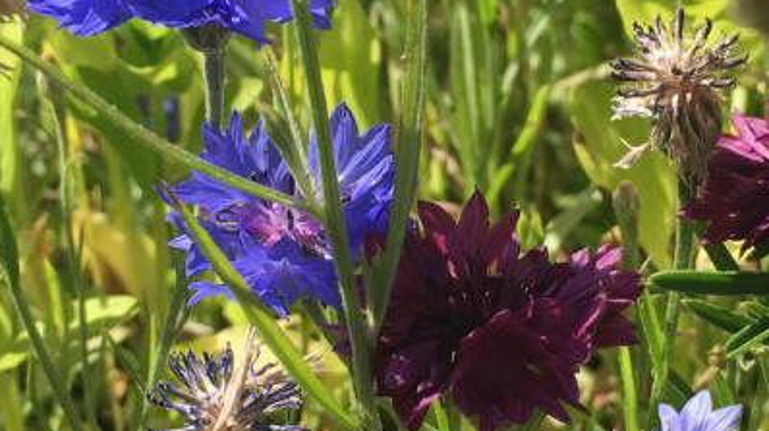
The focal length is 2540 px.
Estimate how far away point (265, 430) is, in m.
0.358
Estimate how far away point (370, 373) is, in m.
0.350
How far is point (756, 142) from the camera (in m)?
0.369
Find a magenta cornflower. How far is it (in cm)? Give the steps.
Position in the image: (495, 319)
Edge pixels: (379, 337), (638, 296)
Size in pixels = sqrt((638 - 379)^2 + (337 - 296)^2) = 262 px
Real size ≈ 3.7 cm
Distance = focal length * real size / size in pixels = 2540 * 3.7 / 262 = 35.9 cm
